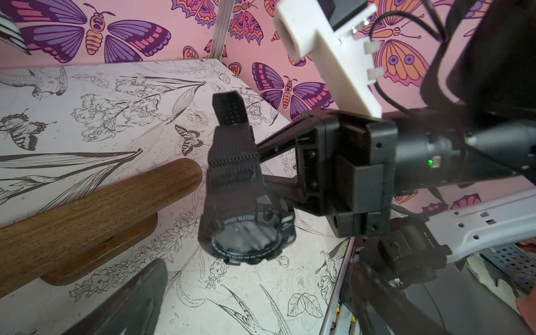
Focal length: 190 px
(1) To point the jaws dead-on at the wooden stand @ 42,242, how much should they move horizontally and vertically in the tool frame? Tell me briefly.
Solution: It's 19.7 centimetres left and 4.8 centimetres down.
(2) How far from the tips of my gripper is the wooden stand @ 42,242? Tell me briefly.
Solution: The wooden stand @ 42,242 sits 21.2 centimetres from the gripper's fingertips.
